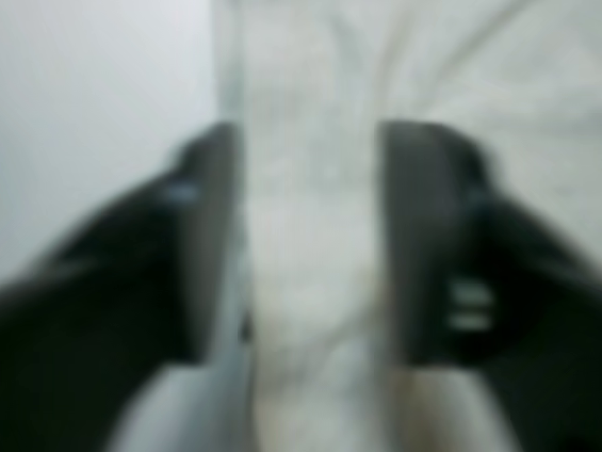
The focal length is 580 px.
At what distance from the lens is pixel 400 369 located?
0.625 ft

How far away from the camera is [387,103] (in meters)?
0.187

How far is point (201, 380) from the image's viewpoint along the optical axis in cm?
19.6

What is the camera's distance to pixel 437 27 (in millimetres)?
185

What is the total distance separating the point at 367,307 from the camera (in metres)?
0.190

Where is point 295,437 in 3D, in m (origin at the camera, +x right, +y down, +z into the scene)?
(-0.002, 0.070, 0.195)

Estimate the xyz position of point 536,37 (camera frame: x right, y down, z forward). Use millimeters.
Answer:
(77, -61, 183)

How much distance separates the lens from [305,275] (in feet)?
0.626

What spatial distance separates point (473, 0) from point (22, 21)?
0.149m

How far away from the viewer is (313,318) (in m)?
0.192

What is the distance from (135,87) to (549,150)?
0.137 metres

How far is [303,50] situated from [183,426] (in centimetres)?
13.1

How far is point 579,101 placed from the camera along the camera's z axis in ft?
0.603

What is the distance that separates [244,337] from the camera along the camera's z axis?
0.637ft

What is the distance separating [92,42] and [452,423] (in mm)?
172

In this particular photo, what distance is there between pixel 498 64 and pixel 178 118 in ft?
0.349

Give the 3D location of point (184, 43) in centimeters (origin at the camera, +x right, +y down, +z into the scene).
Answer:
(-3.8, -6.0, 18.9)

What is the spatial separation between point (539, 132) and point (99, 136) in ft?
0.474
